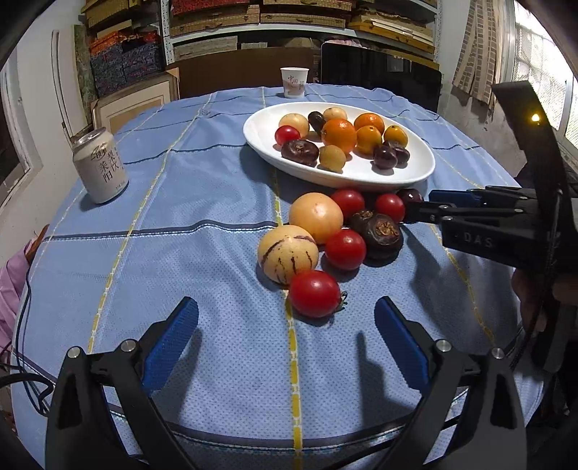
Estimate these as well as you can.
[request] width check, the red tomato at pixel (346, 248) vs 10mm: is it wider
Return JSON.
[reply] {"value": true}
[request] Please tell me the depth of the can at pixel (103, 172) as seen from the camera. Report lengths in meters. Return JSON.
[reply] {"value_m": 0.194}
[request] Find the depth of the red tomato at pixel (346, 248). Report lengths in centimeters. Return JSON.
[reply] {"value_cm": 14.3}
